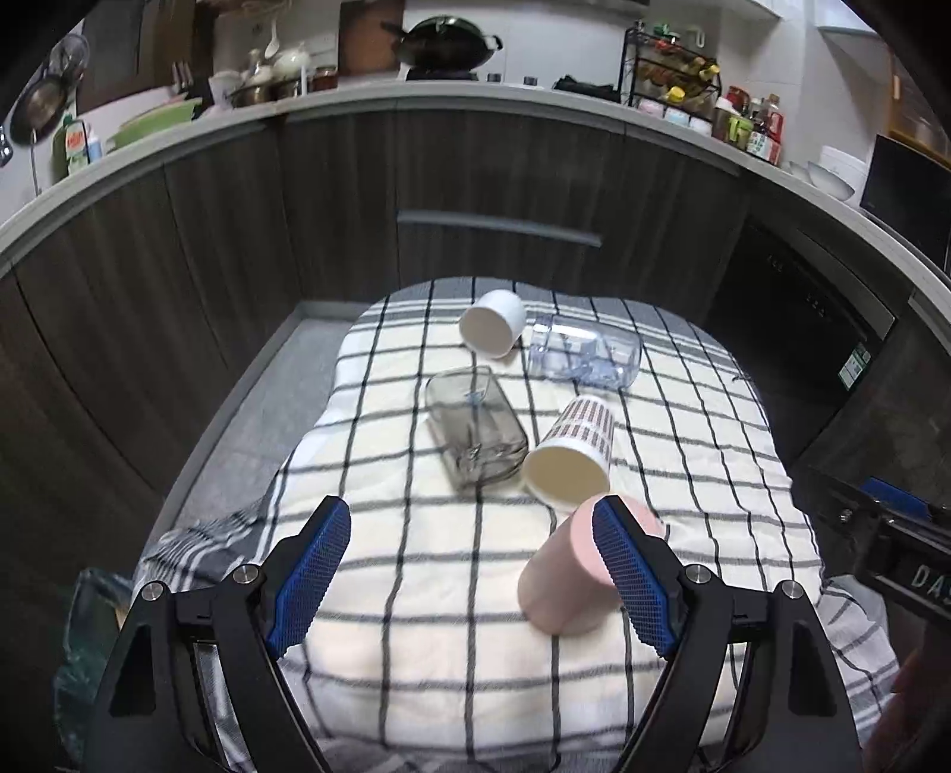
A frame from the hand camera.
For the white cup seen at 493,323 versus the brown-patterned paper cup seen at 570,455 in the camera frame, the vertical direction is up.
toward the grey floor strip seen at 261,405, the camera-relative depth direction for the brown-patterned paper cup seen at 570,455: farther
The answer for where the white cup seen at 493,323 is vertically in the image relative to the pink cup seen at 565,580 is up.
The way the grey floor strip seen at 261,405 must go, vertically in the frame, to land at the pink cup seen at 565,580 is down.
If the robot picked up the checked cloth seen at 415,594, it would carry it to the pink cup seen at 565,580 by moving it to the right in the frame.
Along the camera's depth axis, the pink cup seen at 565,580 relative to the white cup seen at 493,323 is closer.
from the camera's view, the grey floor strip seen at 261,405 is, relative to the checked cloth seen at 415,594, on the left.
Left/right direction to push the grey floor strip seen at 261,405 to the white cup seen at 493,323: right.
